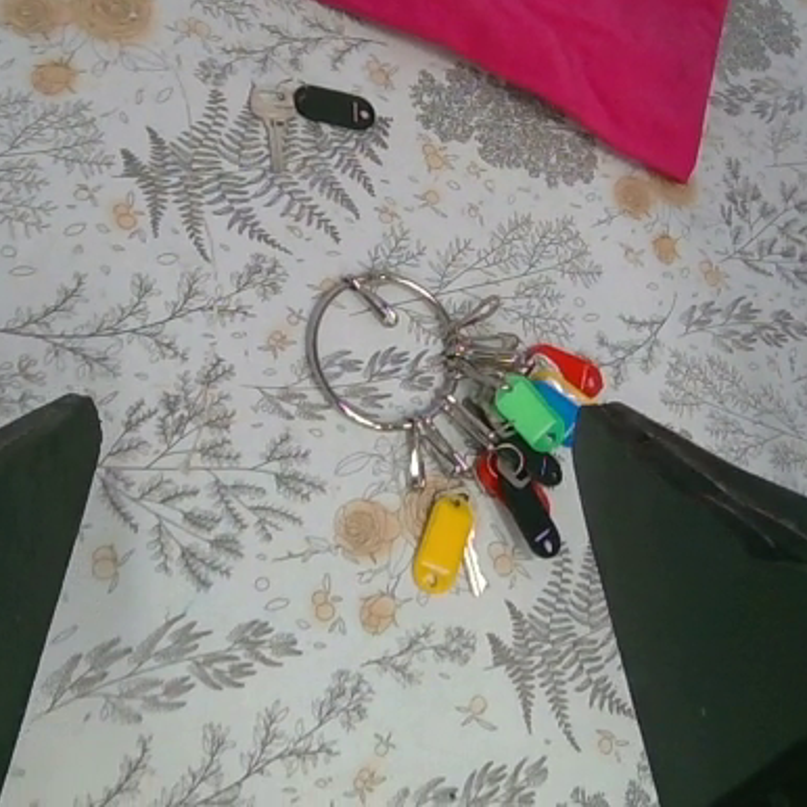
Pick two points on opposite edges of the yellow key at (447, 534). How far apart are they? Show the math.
Physical span ≈ 5.0 cm
Edges: (428, 592), (461, 493)
Span in pixels = sqrt((461 - 428)^2 + (592 - 493)^2) = 104 px
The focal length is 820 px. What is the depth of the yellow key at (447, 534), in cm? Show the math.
Depth = focal length * physical span / span in pixels = 820 * 5.0 / 104 = 39.4 cm
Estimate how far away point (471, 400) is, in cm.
43.1
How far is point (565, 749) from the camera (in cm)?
38.9
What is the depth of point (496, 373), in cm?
43.0
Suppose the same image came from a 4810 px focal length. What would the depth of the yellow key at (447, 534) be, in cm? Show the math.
Depth = focal length * physical span / span in pixels = 4810 * 5.0 / 104 = 231.2 cm
